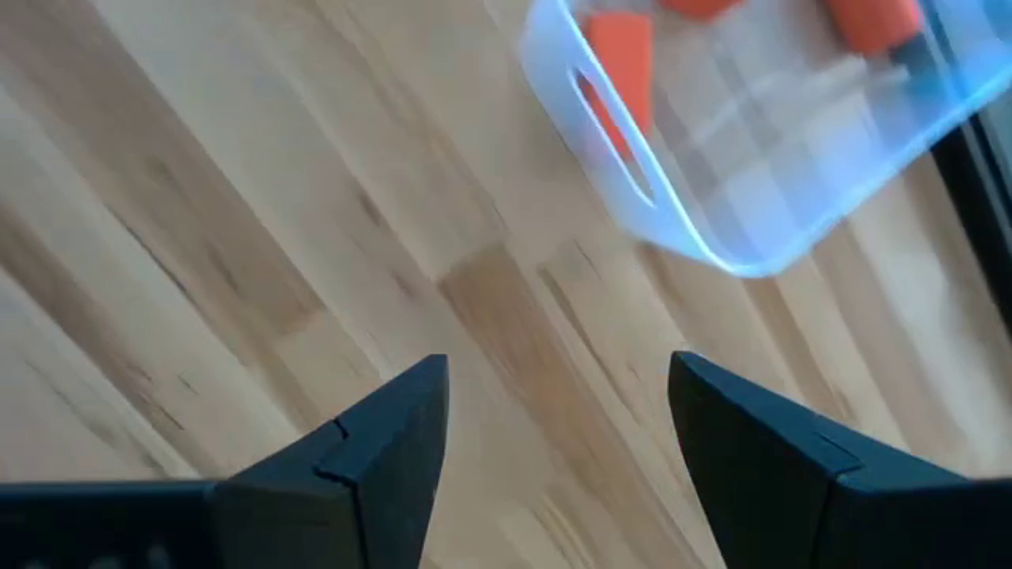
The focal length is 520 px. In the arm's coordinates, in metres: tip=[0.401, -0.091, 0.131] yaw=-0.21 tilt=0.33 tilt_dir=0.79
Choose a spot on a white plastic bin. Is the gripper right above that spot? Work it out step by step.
White plastic bin: pixel (792, 120)
Going straight down, the gripper lands at: (482, 301)
Error right in the picture ~ 0.171 m
Error up in the picture ~ 0.095 m
Picture right, in the arm's axes = (cos(yaw), sin(yaw)) = (cos(-0.21), sin(-0.21)) = (0.978, -0.208)
Picture up, in the arm's axes = (-sin(yaw), cos(yaw)) = (0.208, 0.978)
Move = error right * picture right + error up * picture up = 0.171 * (0.978, -0.208) + 0.095 * (0.208, 0.978) = (0.187, 0.057) m
Target = tip + move = (0.401, -0.091) + (0.187, 0.057) = (0.588, -0.034) m
Length of the move = sqrt(0.187**2 + 0.057**2) = 0.195 m
Lined up (within 0.02 m)? 0.195 >= 0.02, so no
